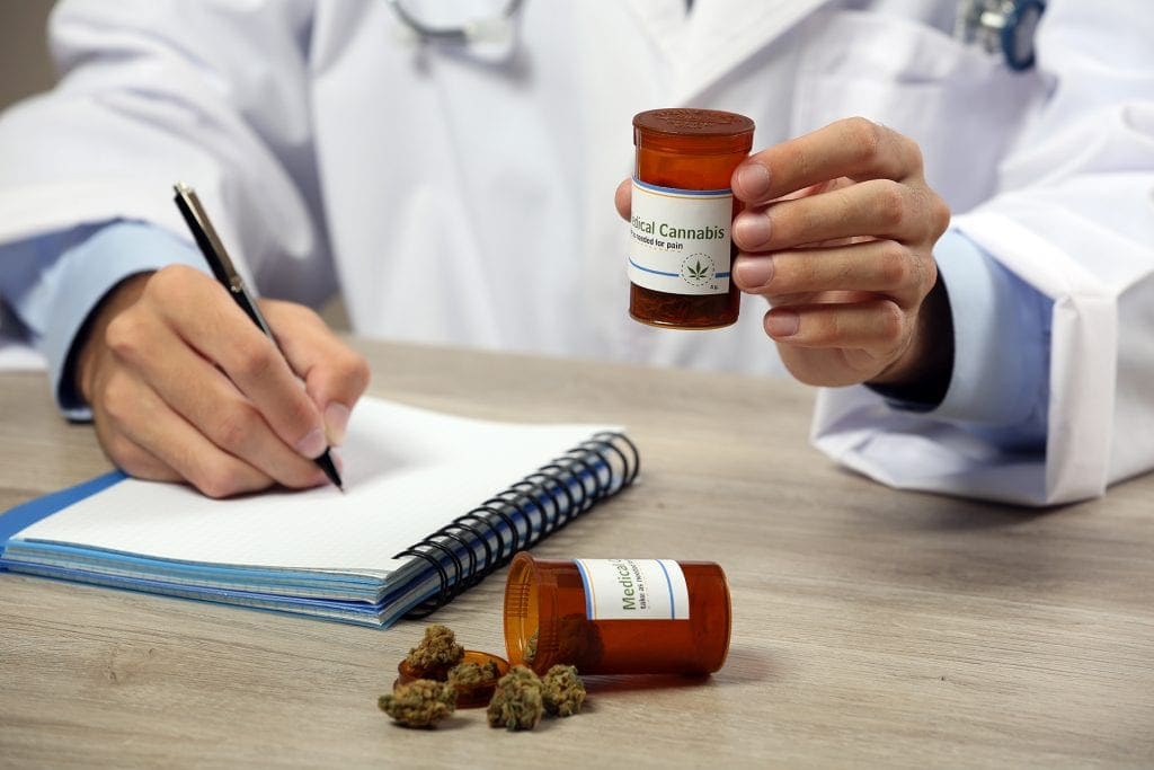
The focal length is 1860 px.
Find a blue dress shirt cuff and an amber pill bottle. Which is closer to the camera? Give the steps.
Blue dress shirt cuff: pixel (995, 343), depth ~ 69.5 cm
Amber pill bottle: pixel (618, 614), depth ~ 53.0 cm
Comparison: 53.0 < 69.5
Closer to the camera: amber pill bottle
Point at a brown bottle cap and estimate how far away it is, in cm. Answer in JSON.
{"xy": [692, 123], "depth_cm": 55.2}
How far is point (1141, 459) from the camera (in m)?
0.71
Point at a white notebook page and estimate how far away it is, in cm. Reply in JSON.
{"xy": [326, 522], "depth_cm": 61.6}
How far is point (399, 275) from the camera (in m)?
0.93
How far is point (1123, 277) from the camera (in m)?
0.69
